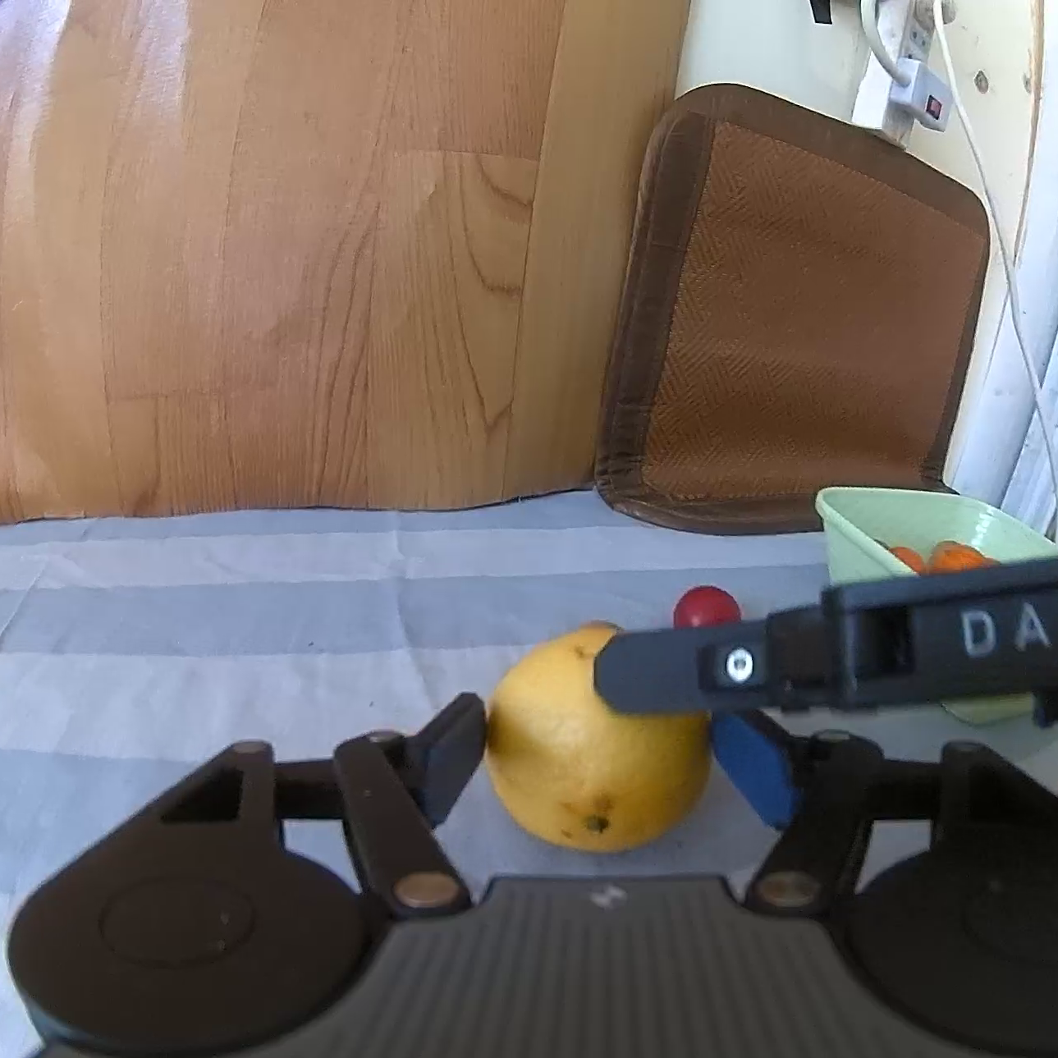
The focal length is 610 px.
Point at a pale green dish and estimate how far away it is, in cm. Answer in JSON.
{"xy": [918, 520], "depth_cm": 36.4}
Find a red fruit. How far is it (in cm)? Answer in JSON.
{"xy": [704, 606], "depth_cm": 26.3}
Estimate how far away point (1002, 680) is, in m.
0.081
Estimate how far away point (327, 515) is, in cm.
35.2
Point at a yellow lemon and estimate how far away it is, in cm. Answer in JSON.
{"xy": [585, 776], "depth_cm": 13.8}
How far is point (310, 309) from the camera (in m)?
0.300
